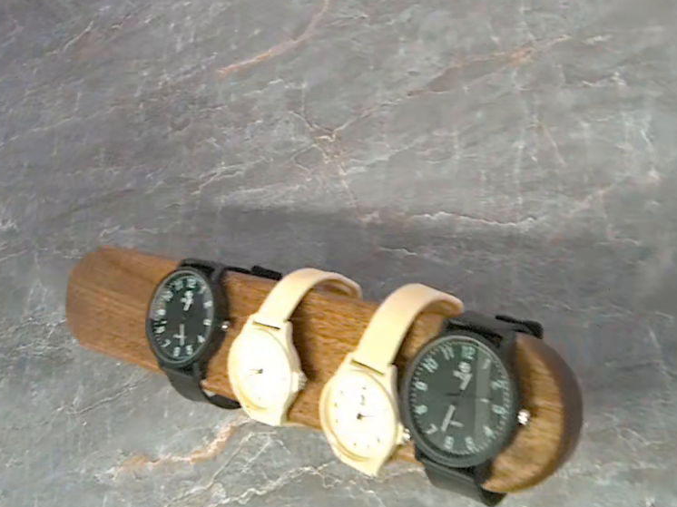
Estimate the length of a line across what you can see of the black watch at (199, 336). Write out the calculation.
Physical size ≈ 5.7 cm
Opposite edges: (181, 394), (223, 265)
Size in the image = √((223 - 181)² + (394 - 265)²) = 136 px
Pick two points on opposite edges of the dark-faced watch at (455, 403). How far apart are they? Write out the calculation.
Physical size ≈ 4.2 cm
Opposite edges: (400, 394), (527, 416)
Size in the image = √((527 - 400)² + (416 - 394)²) = 129 px
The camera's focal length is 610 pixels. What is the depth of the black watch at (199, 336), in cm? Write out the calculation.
Distance from the camera = focal length · physical size / size in the image = 610 · 5.7 / 136 = 25.6 cm
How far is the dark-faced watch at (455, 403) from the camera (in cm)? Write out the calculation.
Distance from the camera = focal length · physical size / size in the image = 610 · 4.2 / 129 = 19.9 cm
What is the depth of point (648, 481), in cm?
24.6
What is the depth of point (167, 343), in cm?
26.2
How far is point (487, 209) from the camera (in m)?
0.322
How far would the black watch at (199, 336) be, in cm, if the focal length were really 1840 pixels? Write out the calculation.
Distance from the camera = focal length · physical size / size in the image = 1840 · 5.7 / 136 = 77.1 cm
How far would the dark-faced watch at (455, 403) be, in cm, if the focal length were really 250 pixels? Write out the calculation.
Distance from the camera = focal length · physical size / size in the image = 250 · 4.2 / 129 = 8.1 cm
